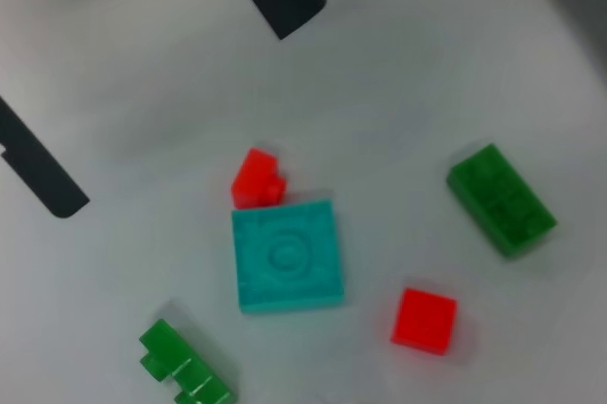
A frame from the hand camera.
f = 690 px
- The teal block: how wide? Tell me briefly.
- Measured across, the teal block comes to 32 millimetres.
